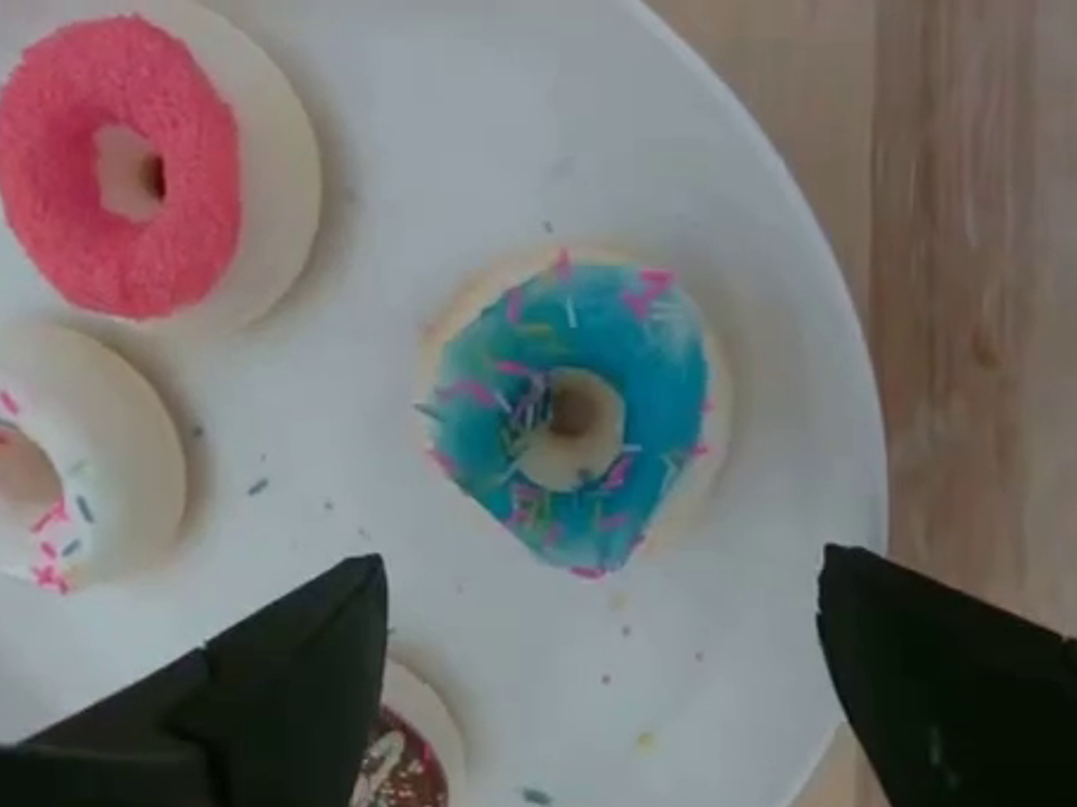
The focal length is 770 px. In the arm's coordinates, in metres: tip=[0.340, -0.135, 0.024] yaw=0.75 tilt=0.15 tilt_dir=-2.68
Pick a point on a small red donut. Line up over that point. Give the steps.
Small red donut: at (119, 162)
Going straight down, the gripper lands at: (600, 541)
Offset right in the picture ≈ -0.074 m
Offset up in the picture ≈ 0.057 m
Picture right, in the arm's axes = (cos(yaw), sin(yaw)) = (cos(0.75), sin(0.75)) = (0.732, 0.682)
Picture up, in the arm's axes = (-sin(yaw), cos(yaw)) = (-0.682, 0.732)
Move = offset right × picture right + offset up × picture up = -0.074 × (0.732, 0.682) + 0.057 × (-0.682, 0.732) = (-0.093, -0.009) m
Goal = tip + move = (0.340, -0.135) + (-0.093, -0.009) = (0.247, -0.144) m
Distance to move = √((-0.093)² + (-0.009)²) = 0.093 m
Lined up already (within 0.02 m)? 0.093 ≥ 0.02, so no
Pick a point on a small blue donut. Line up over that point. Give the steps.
Small blue donut: at (572, 414)
Going straight down, the gripper lands at: (600, 541)
Offset right in the picture ≈ -0.005 m
Offset up in the picture ≈ 0.020 m
Picture right, in the arm's axes = (cos(yaw), sin(yaw)) = (cos(0.75), sin(0.75)) = (0.732, 0.682)
Picture up, in the arm's axes = (-sin(yaw), cos(yaw)) = (-0.682, 0.732)
Move = offset right × picture right + offset up × picture up = -0.005 × (0.732, 0.682) + 0.020 × (-0.682, 0.732) = (-0.017, 0.011) m
Goal = tip + move = (0.340, -0.135) + (-0.017, 0.011) = (0.323, -0.124) m
Distance to move = √((-0.017)² + 0.011²) = 0.02025 m
Lined up already (within 0.02 m)? 0.02025 ≥ 0.02, so no
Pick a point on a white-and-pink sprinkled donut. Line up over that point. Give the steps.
White-and-pink sprinkled donut: at (10, 464)
Going straight down, the gripper lands at: (600, 541)
Offset right in the picture ≈ -0.108 m
Offset up in the picture ≈ 0.005 m
Picture right, in the arm's axes = (cos(yaw), sin(yaw)) = (cos(0.75), sin(0.75)) = (0.732, 0.682)
Picture up, in the arm's axes = (-sin(yaw), cos(yaw)) = (-0.682, 0.732)
Move = offset right × picture right + offset up × picture up = -0.108 × (0.732, 0.682) + 0.005 × (-0.682, 0.732) = (-0.082, -0.070) m
Goal = tip + move = (0.340, -0.135) + (-0.082, -0.070) = (0.258, -0.205) m
Distance to move = √((-0.082)² + (-0.070)²) = 0.108 m
Lined up already (within 0.02 m)? 0.108 ≥ 0.02, so no
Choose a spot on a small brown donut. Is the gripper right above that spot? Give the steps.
Small brown donut: at (383, 784)
Going straight down, the gripper lands at: (600, 541)
Offset right in the picture ≈ -0.040 m
Offset up in the picture ≈ -0.057 m
Picture right, in the arm's axes = (cos(yaw), sin(yaw)) = (cos(0.75), sin(0.75)) = (0.732, 0.682)
Picture up, in the arm's axes = (-sin(yaw), cos(yaw)) = (-0.682, 0.732)
Move = offset right × picture right + offset up × picture up = -0.040 × (0.732, 0.682) + (-0.057) × (-0.682, 0.732) = (0.010, -0.069) m
Goal = tip + move = (0.340, -0.135) + (0.010, -0.069) = (0.350, -0.204) m
Distance to move = √(0.010² + (-0.069)²) = 0.070 m
Lined up (within 0.02 m)? 0.070 ≥ 0.02, so no
